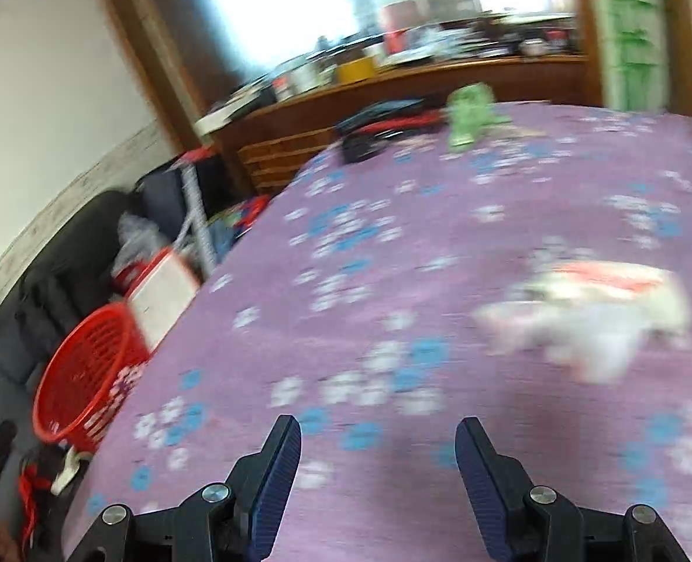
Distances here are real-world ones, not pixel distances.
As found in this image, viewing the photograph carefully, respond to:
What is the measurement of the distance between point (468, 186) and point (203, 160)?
1.059 meters

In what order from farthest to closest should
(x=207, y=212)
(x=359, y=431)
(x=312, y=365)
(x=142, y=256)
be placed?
(x=207, y=212) → (x=142, y=256) → (x=312, y=365) → (x=359, y=431)

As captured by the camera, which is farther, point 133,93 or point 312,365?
point 133,93

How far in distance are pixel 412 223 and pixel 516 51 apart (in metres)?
0.573

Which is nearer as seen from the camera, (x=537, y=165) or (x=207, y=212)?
(x=537, y=165)

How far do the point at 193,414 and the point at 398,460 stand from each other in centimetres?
18.4

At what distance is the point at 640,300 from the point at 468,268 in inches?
5.82

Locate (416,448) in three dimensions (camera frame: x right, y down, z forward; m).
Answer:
(0.040, 0.097, 0.191)

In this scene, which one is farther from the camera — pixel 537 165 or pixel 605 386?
pixel 537 165

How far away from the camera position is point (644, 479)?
0.389ft

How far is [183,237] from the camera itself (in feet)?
3.388

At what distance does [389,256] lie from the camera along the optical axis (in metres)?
0.340

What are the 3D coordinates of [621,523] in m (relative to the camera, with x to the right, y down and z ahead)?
(0.064, 0.055, 0.050)

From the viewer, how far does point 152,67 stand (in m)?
1.144

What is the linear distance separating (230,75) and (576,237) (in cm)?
137.4

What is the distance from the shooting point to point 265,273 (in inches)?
15.53

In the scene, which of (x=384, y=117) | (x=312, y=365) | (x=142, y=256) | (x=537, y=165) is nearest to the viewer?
(x=312, y=365)

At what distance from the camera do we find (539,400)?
18.3 cm

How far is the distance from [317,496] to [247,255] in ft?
1.040

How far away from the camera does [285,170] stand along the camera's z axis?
3.759 feet

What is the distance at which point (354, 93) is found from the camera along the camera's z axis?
0.825m

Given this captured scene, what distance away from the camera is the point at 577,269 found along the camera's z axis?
18.8 cm

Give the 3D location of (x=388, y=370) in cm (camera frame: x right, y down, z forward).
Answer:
(2.9, 6.2, 24.1)
